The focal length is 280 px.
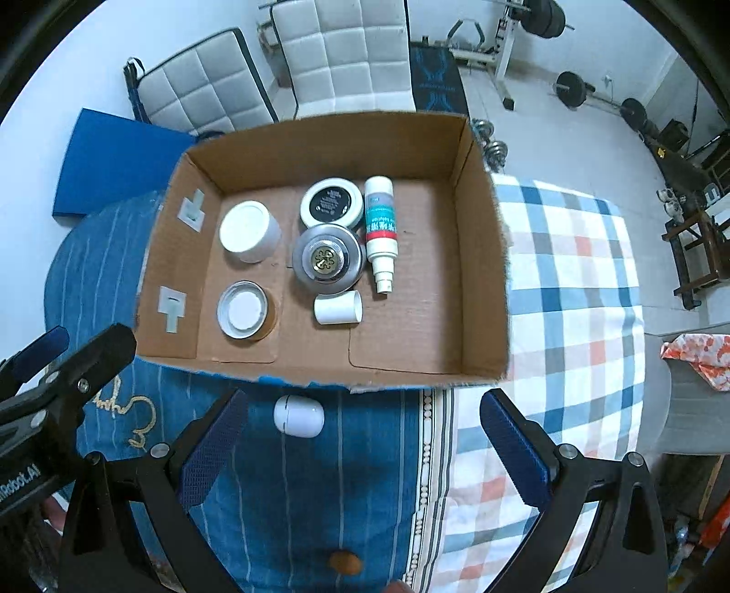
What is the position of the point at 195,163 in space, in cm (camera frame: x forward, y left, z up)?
(26.8, 20.7, 18.1)

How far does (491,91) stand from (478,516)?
1.955 metres

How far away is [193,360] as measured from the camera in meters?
0.284

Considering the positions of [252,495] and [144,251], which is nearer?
[252,495]

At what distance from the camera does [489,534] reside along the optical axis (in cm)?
22.9

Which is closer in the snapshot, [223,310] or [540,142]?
[223,310]

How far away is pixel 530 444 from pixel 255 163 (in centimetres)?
35.9

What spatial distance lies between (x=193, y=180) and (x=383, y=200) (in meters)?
0.235

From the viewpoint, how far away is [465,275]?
0.272 meters

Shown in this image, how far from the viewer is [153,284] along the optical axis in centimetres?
23.2

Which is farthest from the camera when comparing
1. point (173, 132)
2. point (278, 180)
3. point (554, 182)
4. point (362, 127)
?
point (554, 182)

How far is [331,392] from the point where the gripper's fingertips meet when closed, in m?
0.164

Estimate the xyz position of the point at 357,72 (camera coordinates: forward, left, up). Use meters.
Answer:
(0.649, 0.017, 0.743)

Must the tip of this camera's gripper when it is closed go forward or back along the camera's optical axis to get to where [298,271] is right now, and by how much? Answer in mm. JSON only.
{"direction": "forward", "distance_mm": 128}

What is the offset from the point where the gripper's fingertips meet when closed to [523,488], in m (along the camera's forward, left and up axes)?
(-0.066, -0.049, -0.019)

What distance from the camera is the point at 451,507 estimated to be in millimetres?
244

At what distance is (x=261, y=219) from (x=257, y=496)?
12.72 inches

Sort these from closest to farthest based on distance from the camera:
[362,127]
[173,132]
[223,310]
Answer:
[362,127] < [223,310] < [173,132]

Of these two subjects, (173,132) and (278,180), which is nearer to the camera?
(278,180)

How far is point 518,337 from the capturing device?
0.272 m

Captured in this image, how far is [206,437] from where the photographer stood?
0.072 meters

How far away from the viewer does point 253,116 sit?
652 millimetres

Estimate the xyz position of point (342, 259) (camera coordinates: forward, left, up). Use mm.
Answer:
(248, 18, 45)

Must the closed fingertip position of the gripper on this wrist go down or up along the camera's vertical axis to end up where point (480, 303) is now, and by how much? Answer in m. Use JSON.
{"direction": "up", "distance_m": 0.041}

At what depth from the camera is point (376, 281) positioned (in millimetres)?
278

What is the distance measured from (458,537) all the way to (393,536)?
7.7 centimetres

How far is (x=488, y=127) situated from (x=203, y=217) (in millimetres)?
1298
